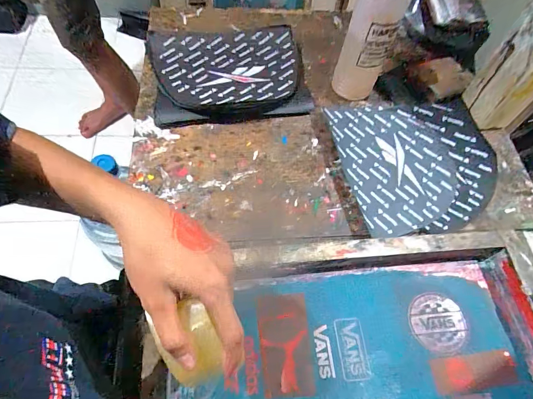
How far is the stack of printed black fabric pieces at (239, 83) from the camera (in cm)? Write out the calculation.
Opposite edges: (156, 80), (302, 68)
True size ≈ 29.2 cm
Size in the image = sqrt((302 - 156)^2 + (80 - 68)^2) = 146 px
Focal length ≈ 330 px
Depth = focal length * true size / size in the image = 330 * 29.2 / 146 = 66.0 cm
